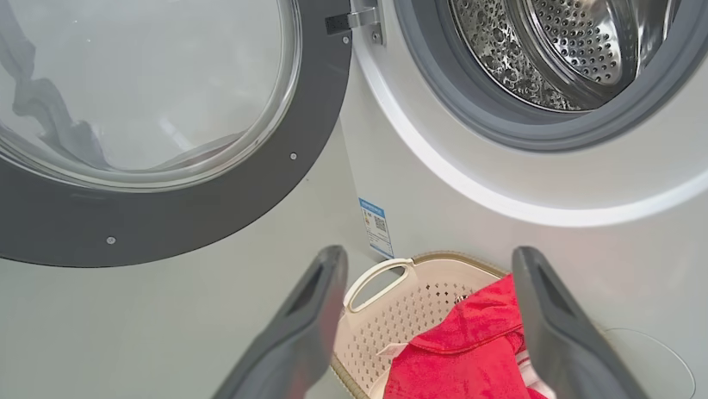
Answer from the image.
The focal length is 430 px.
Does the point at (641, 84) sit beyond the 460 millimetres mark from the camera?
no

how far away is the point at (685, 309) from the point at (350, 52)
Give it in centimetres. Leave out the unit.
44.2

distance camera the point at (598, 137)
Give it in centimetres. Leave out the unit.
35.8

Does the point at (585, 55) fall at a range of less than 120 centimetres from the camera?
yes

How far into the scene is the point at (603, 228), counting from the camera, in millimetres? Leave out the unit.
375

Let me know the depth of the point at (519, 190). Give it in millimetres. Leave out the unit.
461

